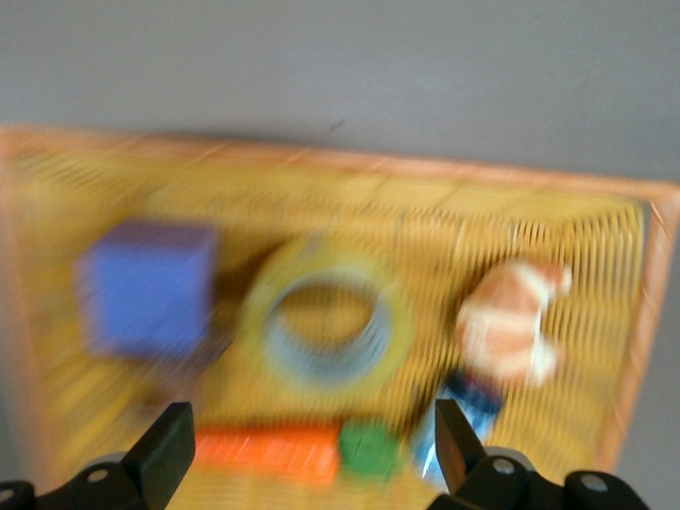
Camera-to-spot at pixel (x=26, y=319) range (millimetres)?

228

Which object, the spot at pixel (x=164, y=491) or the tape at (x=327, y=322), has more distance to the camera?

tape at (x=327, y=322)

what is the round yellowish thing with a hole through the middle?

it looks like a roll of tape.

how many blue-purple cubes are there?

there is one blue-purple cube.

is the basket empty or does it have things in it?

it has several things in it.

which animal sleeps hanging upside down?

bats usually sleep hanging upside down.

